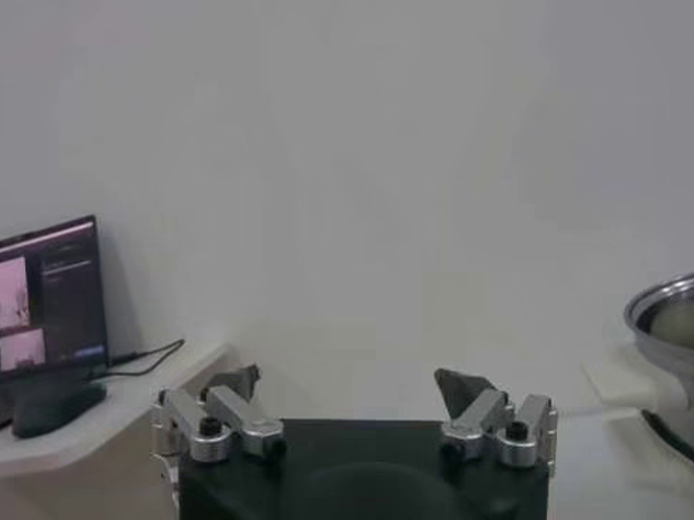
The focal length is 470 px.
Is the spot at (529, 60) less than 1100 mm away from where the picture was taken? yep
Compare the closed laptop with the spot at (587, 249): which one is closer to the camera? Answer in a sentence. I can't answer that: there isn't a closed laptop in the photo.
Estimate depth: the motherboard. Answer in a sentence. I don't see the motherboard anywhere in the frame.
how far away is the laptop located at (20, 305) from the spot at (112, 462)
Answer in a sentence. The actual distance between the spot at (112, 462) and the laptop located at (20, 305) is close to 316 mm.
